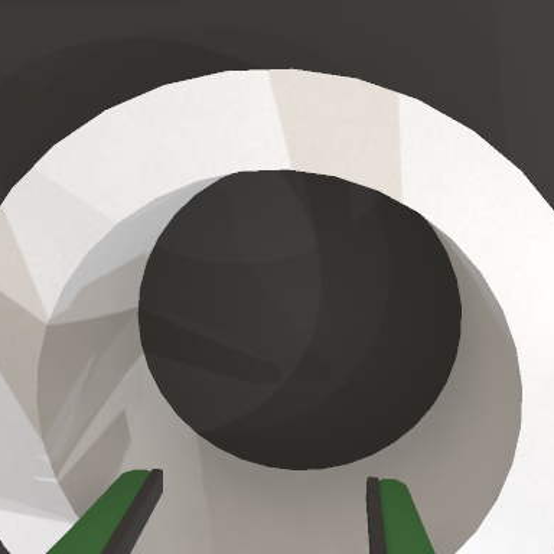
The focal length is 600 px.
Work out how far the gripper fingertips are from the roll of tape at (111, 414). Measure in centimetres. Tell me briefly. The fingertips are 4 centimetres from the roll of tape at (111, 414).
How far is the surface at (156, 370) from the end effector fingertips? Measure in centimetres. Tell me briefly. 5 centimetres, roughly.
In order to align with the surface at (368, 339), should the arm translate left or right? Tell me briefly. right
